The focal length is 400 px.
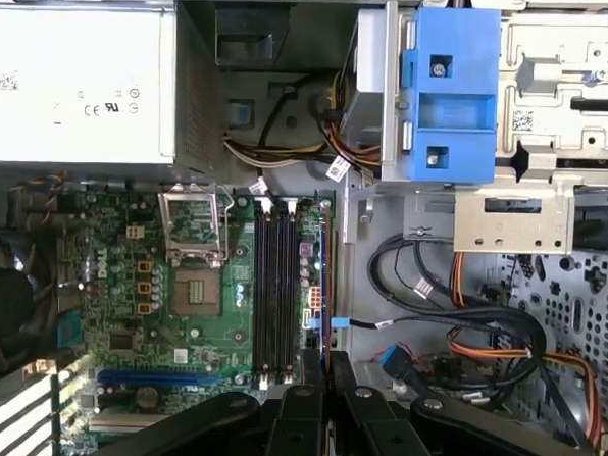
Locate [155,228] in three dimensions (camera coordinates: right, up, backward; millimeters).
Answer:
(-130, 0, -350)

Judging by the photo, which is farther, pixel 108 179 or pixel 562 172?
pixel 108 179

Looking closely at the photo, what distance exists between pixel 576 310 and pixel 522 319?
43mm

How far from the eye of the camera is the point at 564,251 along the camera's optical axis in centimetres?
20.6

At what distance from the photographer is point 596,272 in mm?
244

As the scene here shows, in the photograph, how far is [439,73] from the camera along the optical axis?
198 mm

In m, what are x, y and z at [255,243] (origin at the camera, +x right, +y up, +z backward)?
(-0.042, -0.013, -0.345)

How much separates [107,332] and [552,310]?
0.360m

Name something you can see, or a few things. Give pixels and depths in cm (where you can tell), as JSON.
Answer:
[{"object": "silver power supply", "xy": [73, 81], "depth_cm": 20.4}, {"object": "ram", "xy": [326, 285]}, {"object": "processor socket", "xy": [197, 291], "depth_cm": 35.1}, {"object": "blue bracket", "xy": [450, 91], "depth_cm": 19.4}, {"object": "green motherboard", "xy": [231, 331], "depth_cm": 35.4}]

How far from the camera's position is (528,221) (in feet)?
0.673

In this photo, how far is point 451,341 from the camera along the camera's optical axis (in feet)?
1.098

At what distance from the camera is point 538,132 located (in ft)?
0.669

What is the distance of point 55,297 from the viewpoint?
303 mm

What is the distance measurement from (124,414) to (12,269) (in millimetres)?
172

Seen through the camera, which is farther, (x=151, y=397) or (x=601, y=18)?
(x=151, y=397)

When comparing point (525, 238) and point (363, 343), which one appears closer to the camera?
point (525, 238)

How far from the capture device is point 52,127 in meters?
0.205

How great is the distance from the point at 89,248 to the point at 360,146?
0.251 m
